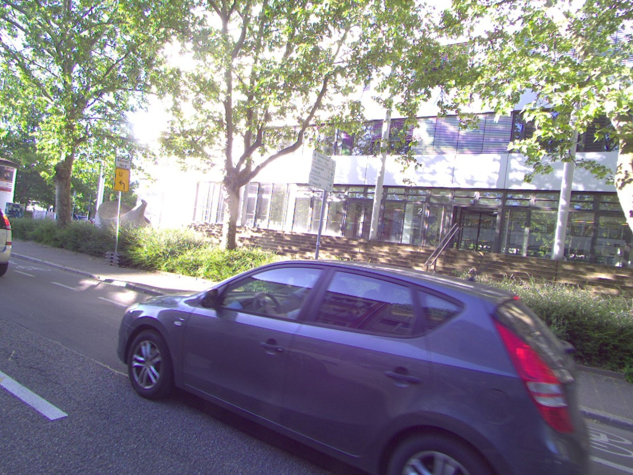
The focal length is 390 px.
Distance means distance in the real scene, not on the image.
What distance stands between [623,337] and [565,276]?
25.8ft

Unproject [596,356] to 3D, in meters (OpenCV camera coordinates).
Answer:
(4.78, 1.95, 6.66)

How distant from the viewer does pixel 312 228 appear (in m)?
27.3

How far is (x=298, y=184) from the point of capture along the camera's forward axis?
84.8 ft

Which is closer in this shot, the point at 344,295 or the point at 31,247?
the point at 344,295

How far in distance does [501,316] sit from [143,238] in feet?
43.5

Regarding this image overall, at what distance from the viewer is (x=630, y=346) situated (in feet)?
20.7

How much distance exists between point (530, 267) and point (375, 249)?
19.9 feet

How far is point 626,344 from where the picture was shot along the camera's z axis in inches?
251

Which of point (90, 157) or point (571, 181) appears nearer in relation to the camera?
point (571, 181)

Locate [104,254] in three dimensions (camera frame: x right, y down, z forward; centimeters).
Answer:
(-760, 59, 1391)

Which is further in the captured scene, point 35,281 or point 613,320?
point 35,281

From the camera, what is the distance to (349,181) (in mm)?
23683

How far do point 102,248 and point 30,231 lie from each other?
625cm

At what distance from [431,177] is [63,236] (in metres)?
17.5

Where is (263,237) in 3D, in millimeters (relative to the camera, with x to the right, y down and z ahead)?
(-2765, 1, 20459)

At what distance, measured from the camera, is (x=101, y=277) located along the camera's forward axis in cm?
1061

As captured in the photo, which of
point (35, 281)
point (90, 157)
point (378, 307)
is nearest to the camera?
point (378, 307)

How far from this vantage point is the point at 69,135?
16.7 m

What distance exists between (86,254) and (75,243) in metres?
0.71

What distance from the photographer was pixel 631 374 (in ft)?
20.6

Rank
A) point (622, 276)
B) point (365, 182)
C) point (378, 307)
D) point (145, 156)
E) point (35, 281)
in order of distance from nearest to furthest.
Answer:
point (378, 307) → point (35, 281) → point (622, 276) → point (145, 156) → point (365, 182)

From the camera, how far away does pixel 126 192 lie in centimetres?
1328
